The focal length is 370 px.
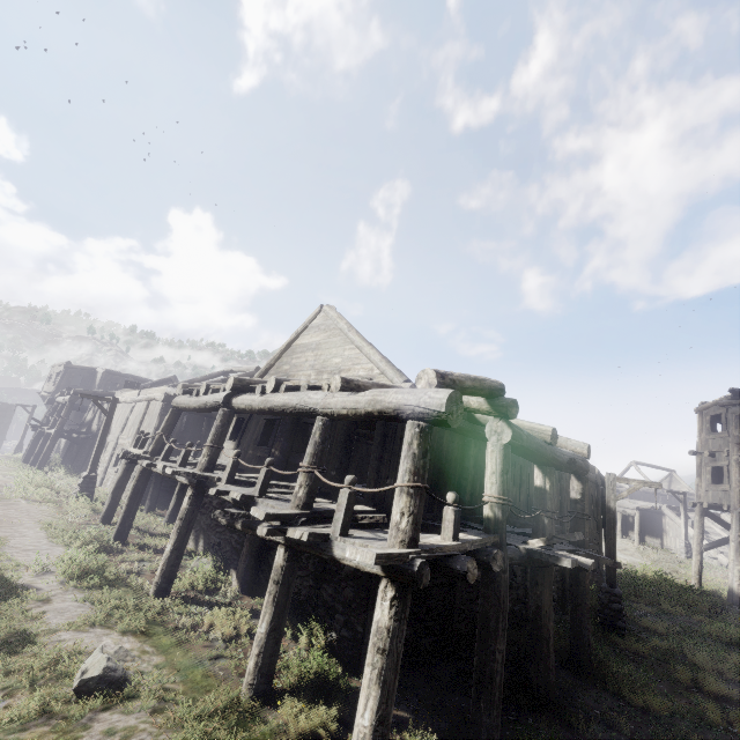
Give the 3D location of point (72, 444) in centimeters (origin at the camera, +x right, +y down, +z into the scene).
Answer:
(-2232, 559, 2773)

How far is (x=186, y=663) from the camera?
20.4ft

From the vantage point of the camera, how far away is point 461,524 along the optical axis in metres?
8.75

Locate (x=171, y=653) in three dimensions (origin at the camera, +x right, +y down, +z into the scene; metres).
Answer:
(-3.42, 4.90, 6.38)

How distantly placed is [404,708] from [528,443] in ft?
16.9

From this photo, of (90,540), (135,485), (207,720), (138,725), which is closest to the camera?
(138,725)

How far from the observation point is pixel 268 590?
623 centimetres

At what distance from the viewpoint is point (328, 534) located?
5703 mm

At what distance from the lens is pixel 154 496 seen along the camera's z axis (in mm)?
16547

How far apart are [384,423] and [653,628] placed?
467 inches

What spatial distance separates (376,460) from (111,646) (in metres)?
5.71

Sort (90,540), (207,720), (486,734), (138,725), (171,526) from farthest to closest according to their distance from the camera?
(171,526)
(90,540)
(486,734)
(207,720)
(138,725)

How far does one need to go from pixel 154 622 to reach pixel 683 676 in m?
12.0

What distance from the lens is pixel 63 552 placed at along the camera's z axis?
9625 mm

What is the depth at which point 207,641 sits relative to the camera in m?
7.27

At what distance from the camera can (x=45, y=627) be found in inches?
252

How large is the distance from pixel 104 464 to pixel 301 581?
18929 mm

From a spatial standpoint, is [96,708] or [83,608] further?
[83,608]

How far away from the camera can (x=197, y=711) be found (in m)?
5.09

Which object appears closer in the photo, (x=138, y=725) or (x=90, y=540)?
(x=138, y=725)

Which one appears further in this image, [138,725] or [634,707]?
[634,707]

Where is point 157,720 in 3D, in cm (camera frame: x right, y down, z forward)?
(-274, 453, 477)

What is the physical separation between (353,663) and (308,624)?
1563mm
